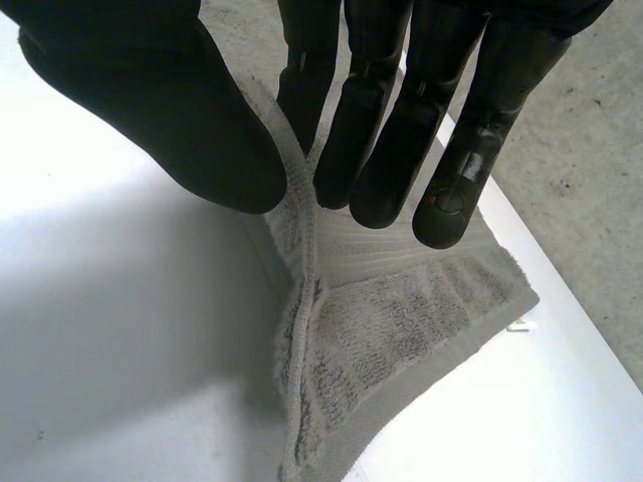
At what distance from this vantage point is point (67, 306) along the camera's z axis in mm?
128

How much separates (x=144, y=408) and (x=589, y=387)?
0.452 m

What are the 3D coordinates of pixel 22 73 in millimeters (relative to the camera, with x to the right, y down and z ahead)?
(-120, -67, 159)

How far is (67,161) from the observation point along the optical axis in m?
0.152

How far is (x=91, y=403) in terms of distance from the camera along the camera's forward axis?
11.9 centimetres

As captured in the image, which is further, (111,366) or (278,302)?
(278,302)

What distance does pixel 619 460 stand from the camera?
0.356 metres

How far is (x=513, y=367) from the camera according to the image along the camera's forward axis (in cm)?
31.6

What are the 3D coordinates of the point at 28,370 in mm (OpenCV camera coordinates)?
(-84, 39, 114)

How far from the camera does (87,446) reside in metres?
0.113

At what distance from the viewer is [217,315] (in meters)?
0.158

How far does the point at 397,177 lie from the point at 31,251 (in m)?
0.123

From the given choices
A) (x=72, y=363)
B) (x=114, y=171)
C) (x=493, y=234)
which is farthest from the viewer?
(x=493, y=234)

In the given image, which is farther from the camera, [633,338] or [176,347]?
[633,338]

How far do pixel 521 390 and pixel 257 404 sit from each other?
0.793 ft

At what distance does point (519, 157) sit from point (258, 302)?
576mm

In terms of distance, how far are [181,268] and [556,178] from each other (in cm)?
59.8

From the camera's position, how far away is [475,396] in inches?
10.18

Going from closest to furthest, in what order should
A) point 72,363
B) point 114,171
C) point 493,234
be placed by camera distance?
point 72,363
point 114,171
point 493,234

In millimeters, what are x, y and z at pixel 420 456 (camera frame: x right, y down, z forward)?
(51, 109, 196)

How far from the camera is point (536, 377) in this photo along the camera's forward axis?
332mm

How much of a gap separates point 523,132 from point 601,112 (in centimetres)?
9.8

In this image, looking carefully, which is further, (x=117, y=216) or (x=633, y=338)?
(x=633, y=338)
